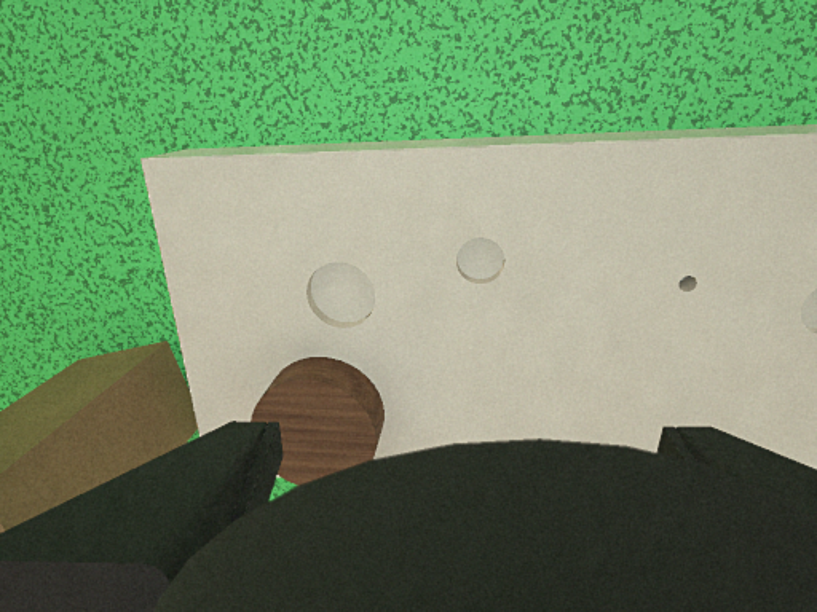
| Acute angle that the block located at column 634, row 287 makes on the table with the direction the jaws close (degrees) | 3 |
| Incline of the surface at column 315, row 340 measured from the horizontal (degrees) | 0 |
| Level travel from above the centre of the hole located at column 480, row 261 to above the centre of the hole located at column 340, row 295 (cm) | 4.0 |
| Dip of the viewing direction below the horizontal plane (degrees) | 68 |
